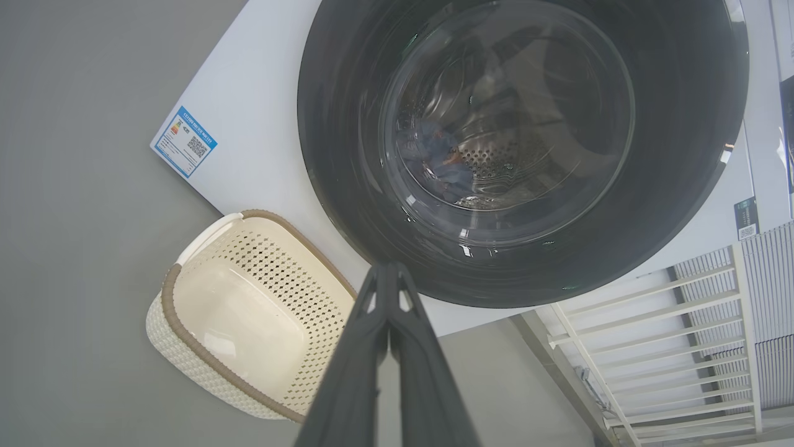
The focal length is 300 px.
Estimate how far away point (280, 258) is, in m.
0.502
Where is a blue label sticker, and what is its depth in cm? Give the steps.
Location: (186, 144)
Opposite edges: (168, 126), (202, 160)
Apparent size = sqrt((202 - 168)**2 + (160 - 126)**2) = 48 px
Physical size ~ 6.8 cm
Distance = focal length * physical size / apparent size = 300 * 6.8 / 48 = 42.5 cm
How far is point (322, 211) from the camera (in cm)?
47.0
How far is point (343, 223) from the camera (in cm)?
42.2
